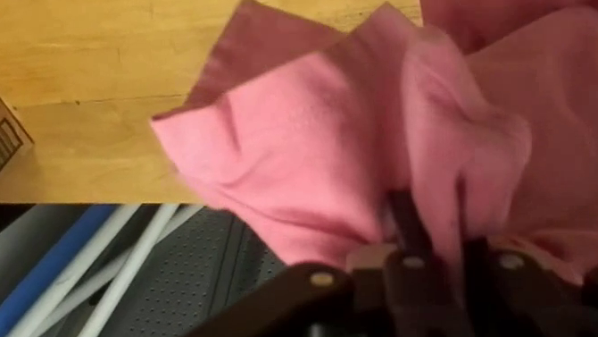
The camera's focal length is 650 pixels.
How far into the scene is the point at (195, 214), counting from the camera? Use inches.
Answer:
57.0in
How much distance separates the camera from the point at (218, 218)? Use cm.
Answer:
139.6cm
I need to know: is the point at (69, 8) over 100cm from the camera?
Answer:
No
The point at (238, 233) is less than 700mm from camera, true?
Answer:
No
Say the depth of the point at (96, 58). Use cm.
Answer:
63.4cm
